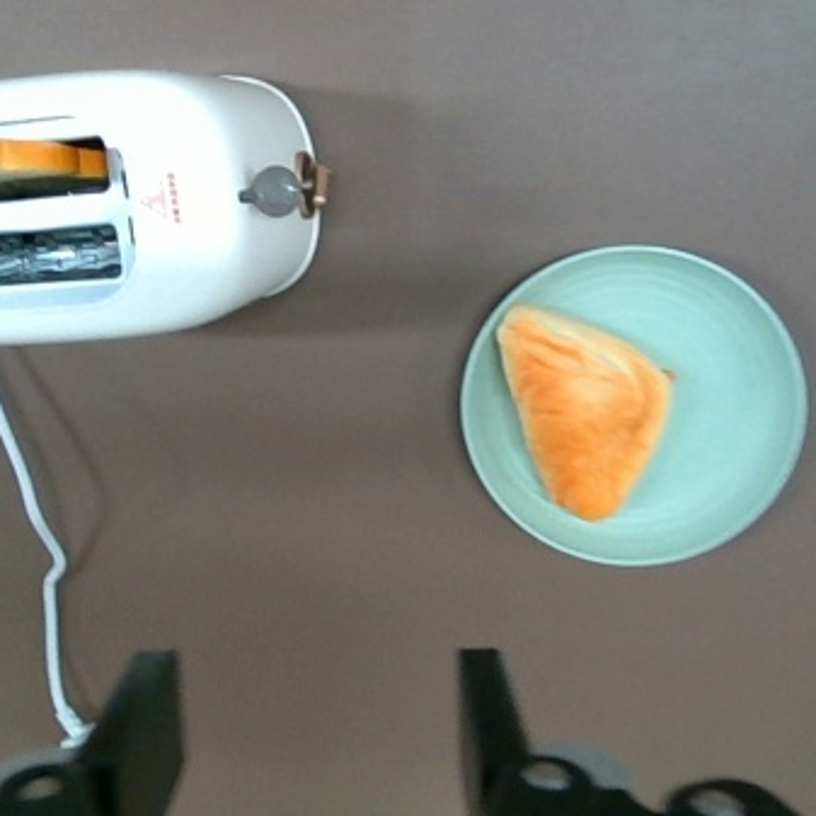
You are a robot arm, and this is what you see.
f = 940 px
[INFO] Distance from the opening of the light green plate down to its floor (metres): 0.011 metres
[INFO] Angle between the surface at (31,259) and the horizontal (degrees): 3 deg
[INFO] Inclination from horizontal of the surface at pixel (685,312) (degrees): 3 deg
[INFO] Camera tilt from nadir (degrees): 18 deg
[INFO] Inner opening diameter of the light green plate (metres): 0.183 metres
